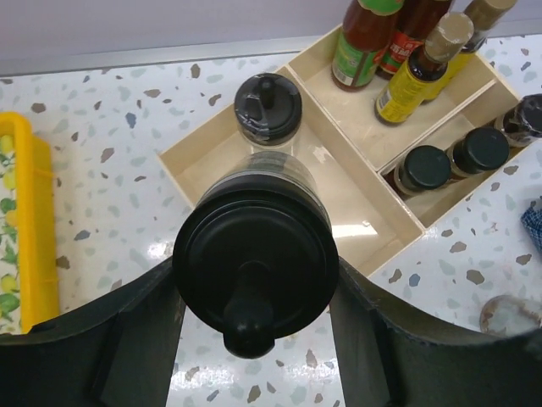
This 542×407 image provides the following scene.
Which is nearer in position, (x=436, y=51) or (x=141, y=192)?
(x=436, y=51)

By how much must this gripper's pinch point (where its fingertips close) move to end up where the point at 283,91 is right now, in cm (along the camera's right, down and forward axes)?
(1.4, -12.6, 14.6)

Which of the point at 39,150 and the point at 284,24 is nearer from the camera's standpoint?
the point at 39,150

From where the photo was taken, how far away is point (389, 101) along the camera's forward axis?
36.1cm

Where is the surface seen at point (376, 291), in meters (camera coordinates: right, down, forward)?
(0.030, 0.025, 0.097)

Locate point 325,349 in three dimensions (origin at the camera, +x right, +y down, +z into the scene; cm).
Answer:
(5.6, 16.2, 37.2)

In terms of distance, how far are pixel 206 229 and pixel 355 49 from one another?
297 millimetres

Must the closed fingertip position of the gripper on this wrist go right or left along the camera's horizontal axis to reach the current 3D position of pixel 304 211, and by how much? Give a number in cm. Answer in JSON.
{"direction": "right", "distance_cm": 1.8}

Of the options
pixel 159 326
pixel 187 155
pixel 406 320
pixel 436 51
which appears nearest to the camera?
pixel 406 320

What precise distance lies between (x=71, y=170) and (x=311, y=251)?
1.328ft

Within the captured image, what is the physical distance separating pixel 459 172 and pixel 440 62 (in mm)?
106

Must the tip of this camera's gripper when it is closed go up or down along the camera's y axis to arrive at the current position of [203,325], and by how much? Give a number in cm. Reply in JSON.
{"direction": "down", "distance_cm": 11.2}

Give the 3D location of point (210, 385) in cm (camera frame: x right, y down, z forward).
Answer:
(-7.4, 20.2, 36.9)

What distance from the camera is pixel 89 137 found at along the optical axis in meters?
0.415

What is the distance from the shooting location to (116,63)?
0.436 metres

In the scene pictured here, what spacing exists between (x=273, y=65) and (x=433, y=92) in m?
0.196

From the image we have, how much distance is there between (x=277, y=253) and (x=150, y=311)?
0.139 ft

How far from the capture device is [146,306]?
9.4 centimetres

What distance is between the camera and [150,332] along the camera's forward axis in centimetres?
9.6

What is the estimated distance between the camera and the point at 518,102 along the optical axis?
0.332 m

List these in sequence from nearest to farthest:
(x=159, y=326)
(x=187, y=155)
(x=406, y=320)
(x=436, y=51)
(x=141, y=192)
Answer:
(x=406, y=320)
(x=159, y=326)
(x=436, y=51)
(x=187, y=155)
(x=141, y=192)

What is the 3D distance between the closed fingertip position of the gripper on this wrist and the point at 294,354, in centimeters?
26.7

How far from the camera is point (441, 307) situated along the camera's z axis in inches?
14.85

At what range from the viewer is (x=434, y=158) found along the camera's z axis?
29.0 cm

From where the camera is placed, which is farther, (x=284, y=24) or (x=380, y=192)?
(x=284, y=24)

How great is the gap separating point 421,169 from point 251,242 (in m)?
0.231

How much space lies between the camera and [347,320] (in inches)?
4.13
